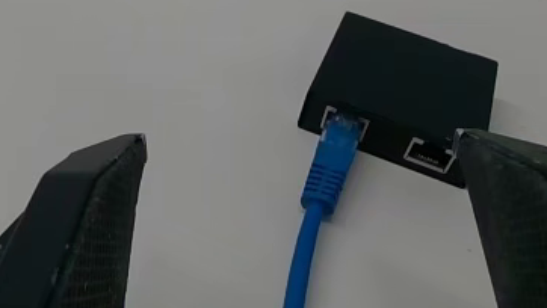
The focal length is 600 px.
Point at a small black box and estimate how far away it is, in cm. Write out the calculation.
Location: (419, 89)
Edge pixels: (321, 66), (486, 128)
Size in pixels = √((486 − 321)² + (128 − 66)²) = 176 px
Physical size ≈ 5.3 cm
Depth = focal length × physical size / size in pixels = 600 × 5.3 / 176 = 18.1 cm
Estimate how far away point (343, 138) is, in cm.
17.6
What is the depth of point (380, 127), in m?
0.18
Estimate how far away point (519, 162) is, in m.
0.08
